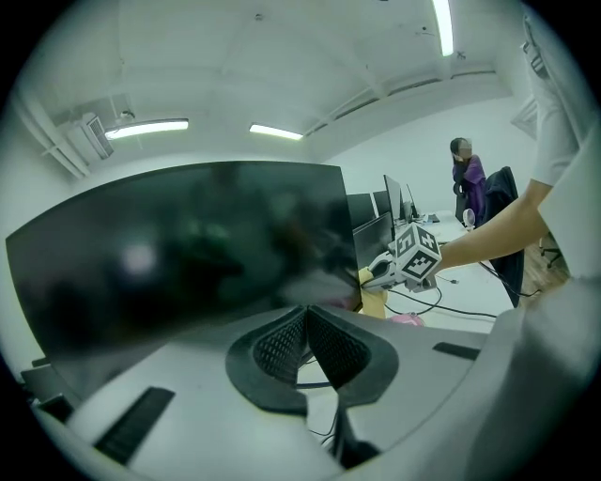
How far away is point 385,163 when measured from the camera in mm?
2683

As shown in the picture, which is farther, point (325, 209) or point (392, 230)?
point (392, 230)

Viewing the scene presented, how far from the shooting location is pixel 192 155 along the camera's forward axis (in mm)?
2002

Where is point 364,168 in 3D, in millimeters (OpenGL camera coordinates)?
(1509, 1634, -3040)

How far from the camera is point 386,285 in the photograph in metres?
0.28

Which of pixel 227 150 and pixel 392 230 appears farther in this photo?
pixel 227 150

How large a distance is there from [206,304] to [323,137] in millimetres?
4544

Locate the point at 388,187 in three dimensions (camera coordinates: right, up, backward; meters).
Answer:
(0.359, 0.205, -0.517)

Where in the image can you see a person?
(468, 178)

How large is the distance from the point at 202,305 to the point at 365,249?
24.90 inches

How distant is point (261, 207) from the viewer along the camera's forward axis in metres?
0.19

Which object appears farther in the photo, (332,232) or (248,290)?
(332,232)

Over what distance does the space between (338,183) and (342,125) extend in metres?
4.10

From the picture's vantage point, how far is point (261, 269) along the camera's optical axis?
18.8 centimetres

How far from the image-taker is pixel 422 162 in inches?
84.57

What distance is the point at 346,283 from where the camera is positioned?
0.31 m

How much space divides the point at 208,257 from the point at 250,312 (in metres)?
0.09

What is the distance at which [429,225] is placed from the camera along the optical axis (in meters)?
1.15
